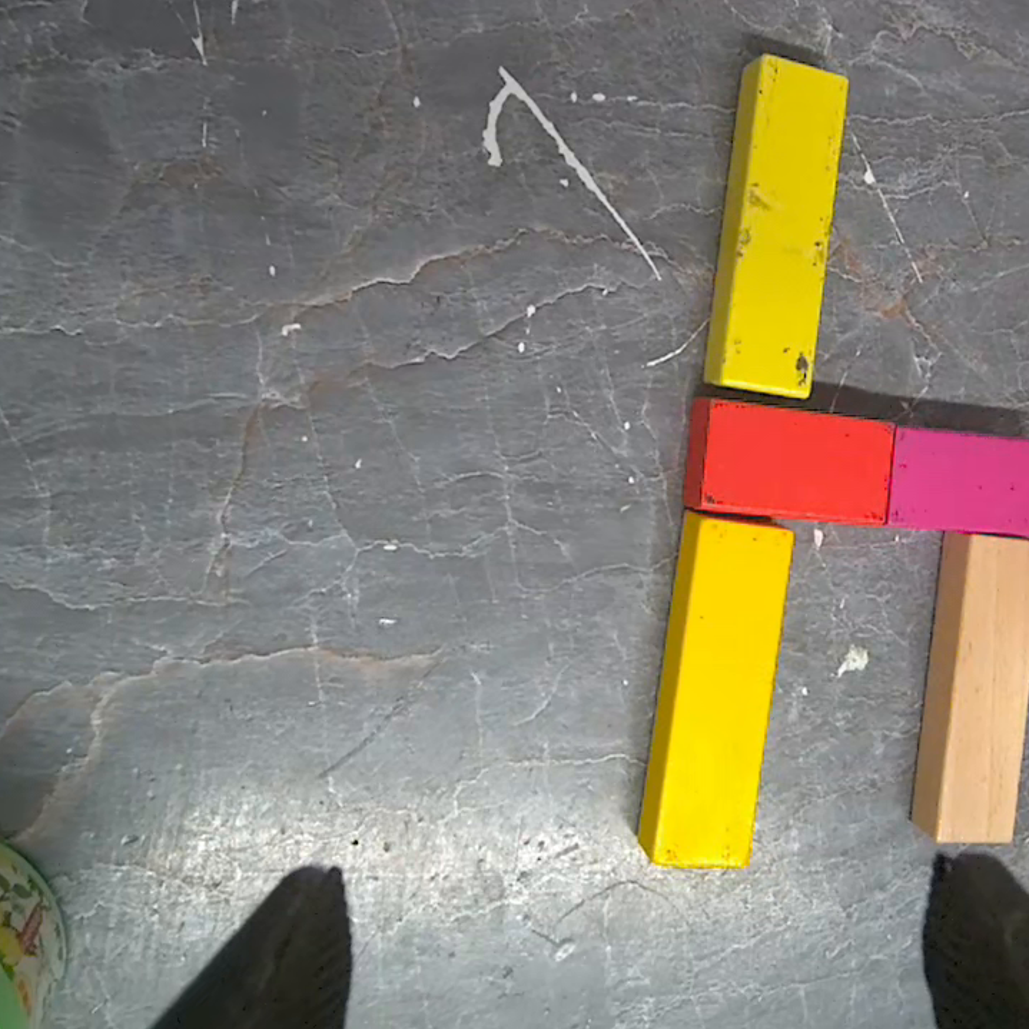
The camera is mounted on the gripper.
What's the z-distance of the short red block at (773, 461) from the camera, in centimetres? I'd say 27.1 cm.
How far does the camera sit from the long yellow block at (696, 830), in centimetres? About 26.6 cm from the camera.
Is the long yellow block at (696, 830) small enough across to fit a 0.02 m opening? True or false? False
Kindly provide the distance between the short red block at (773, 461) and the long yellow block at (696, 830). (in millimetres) Around 98 mm, point to point.
